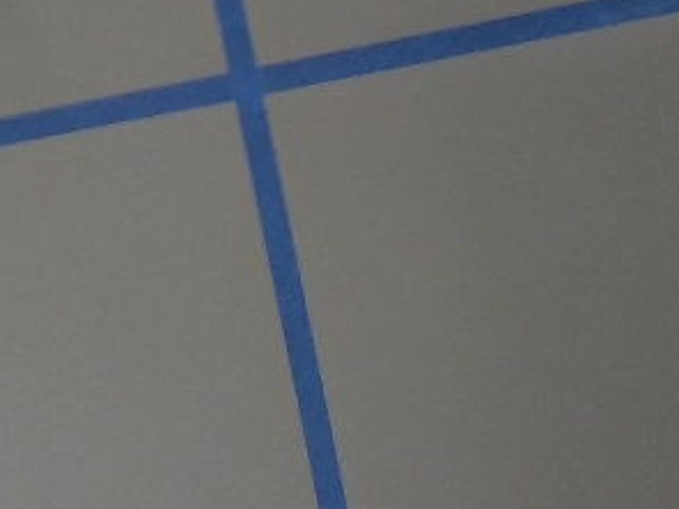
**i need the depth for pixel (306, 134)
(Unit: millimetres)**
Estimated at 364 millimetres.

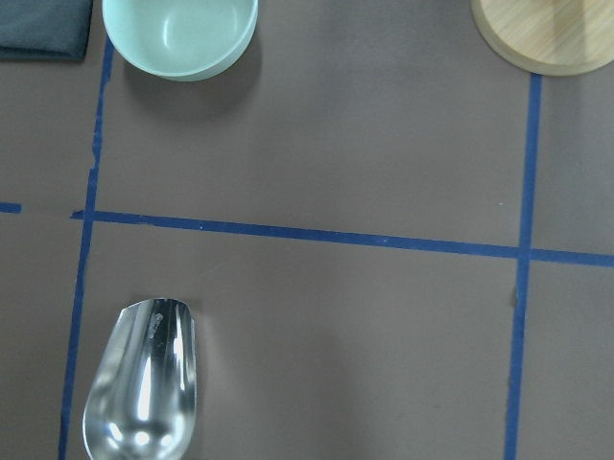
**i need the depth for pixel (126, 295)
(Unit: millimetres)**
Estimated at 420 millimetres.

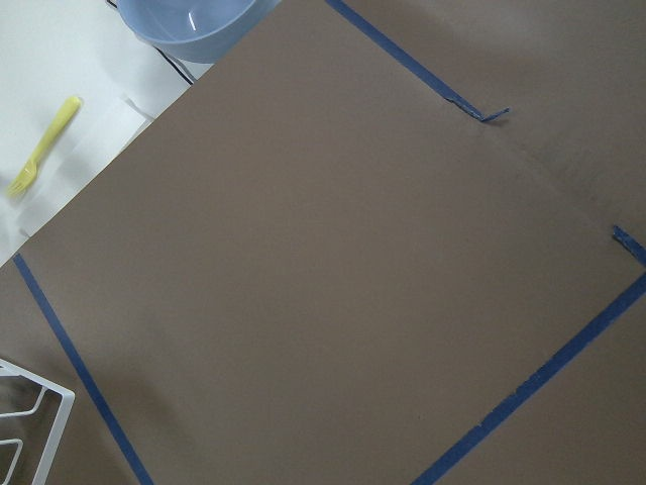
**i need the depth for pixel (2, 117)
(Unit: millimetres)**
Estimated at 647 millimetres.

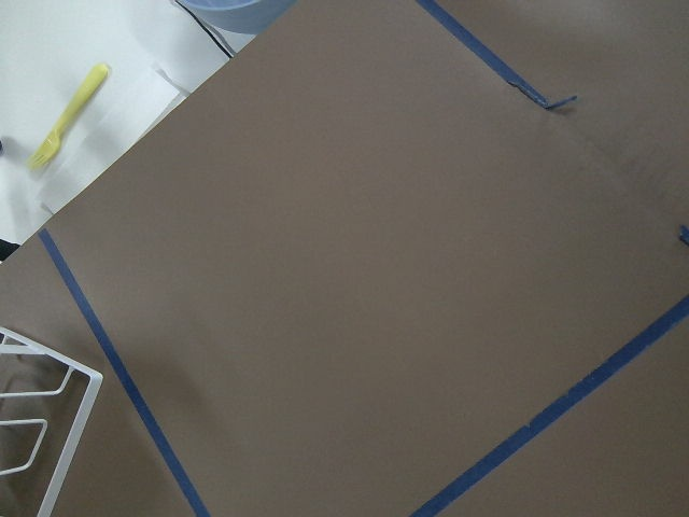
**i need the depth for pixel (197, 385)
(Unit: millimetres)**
Estimated at 406 millimetres.

